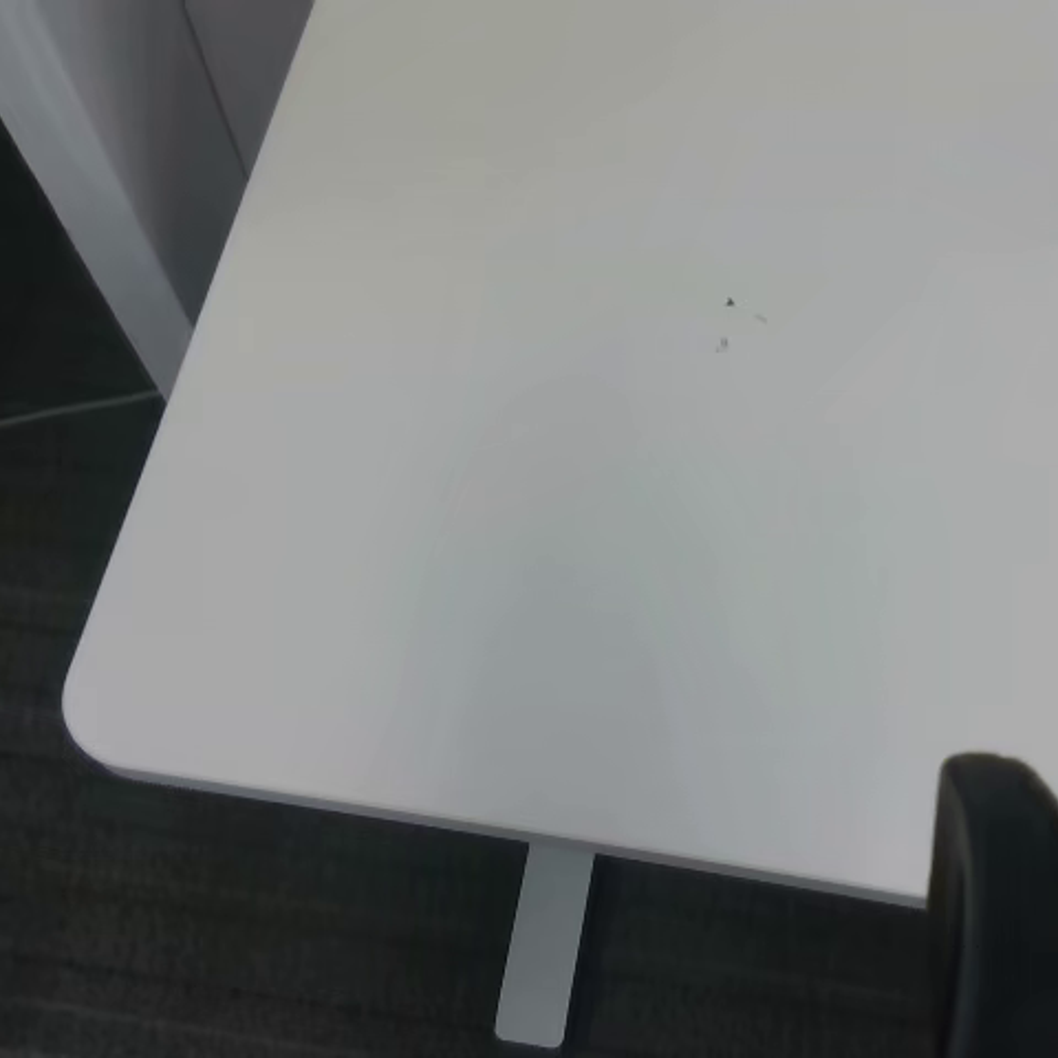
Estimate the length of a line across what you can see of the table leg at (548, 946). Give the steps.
Real size ≈ 6.4 cm
Endpoints: (513, 941), (576, 951)
Apparent size = √((576 − 513)² + (951 − 941)²) = 64 px
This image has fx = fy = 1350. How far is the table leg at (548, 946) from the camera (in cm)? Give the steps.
Depth = focal length × real size / apparent size = 1350 × 6.4 / 64 = 135.0 cm
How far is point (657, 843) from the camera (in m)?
0.475
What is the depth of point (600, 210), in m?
0.596
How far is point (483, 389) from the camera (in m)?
0.556
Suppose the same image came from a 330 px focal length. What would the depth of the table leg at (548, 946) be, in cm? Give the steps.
Depth = focal length × real size / apparent size = 330 × 6.4 / 64 = 33.0 cm
